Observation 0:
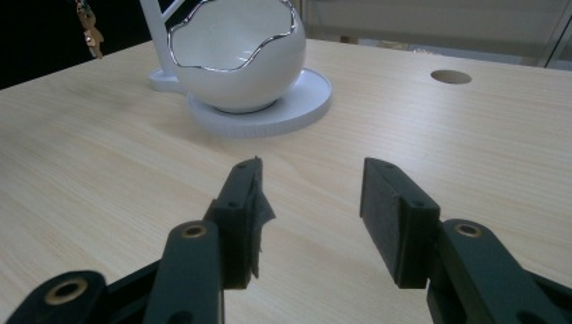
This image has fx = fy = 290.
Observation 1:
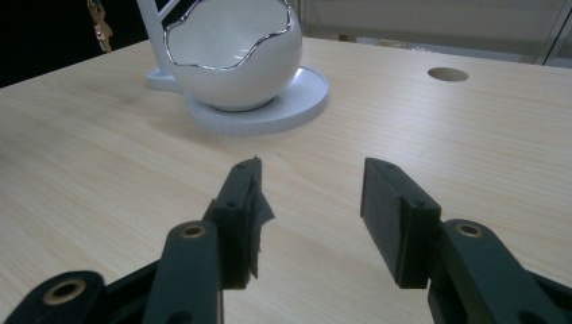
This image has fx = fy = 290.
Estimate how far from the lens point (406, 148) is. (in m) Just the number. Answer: 0.265
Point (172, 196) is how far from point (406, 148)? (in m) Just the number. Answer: 0.206
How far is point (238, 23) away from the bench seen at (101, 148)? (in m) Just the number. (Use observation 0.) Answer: 0.194
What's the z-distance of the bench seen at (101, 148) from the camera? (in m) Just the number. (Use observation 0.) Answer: 0.291
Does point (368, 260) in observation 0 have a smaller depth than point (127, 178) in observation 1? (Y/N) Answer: Y
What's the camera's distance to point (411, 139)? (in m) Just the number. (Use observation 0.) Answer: 0.278
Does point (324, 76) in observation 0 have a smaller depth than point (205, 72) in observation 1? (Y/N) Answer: N
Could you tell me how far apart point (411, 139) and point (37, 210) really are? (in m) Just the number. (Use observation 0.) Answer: 0.323
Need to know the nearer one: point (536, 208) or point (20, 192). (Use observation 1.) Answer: point (536, 208)
